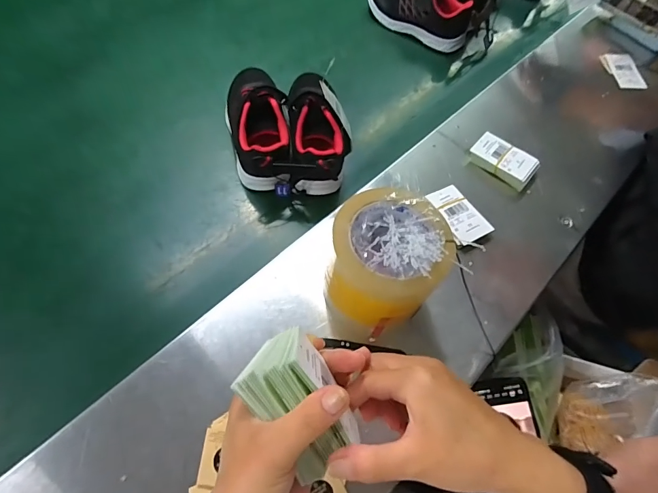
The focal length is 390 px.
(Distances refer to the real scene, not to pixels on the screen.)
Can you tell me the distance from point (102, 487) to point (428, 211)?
36.6 cm

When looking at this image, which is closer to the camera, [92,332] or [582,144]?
[92,332]

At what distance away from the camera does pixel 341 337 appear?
0.408 meters

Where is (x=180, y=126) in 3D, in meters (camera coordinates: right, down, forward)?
(-0.207, -0.167, 0.546)

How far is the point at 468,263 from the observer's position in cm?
46.4

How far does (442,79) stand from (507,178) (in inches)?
12.55

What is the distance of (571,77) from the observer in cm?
77.6

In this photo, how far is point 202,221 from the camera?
48.2cm

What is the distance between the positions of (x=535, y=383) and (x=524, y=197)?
0.809 ft

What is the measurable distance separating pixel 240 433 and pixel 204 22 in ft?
2.207

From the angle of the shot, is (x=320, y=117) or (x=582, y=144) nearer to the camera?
(x=320, y=117)

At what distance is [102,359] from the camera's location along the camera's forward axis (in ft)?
1.369

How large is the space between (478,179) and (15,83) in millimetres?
682

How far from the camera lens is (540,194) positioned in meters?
0.534

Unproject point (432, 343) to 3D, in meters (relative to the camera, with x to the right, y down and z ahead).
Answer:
(0.110, 0.103, 0.419)

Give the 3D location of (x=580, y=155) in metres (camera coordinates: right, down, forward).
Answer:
(0.501, -0.180, 0.790)

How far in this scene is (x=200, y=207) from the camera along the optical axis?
0.492m

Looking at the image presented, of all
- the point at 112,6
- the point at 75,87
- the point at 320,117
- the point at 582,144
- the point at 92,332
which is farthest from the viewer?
the point at 582,144

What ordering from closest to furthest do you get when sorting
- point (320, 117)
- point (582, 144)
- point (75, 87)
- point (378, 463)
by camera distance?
point (378, 463) → point (320, 117) → point (75, 87) → point (582, 144)

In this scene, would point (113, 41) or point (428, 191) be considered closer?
point (428, 191)

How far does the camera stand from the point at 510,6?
84.4cm

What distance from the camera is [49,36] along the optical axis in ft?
2.081

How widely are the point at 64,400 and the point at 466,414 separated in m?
0.388
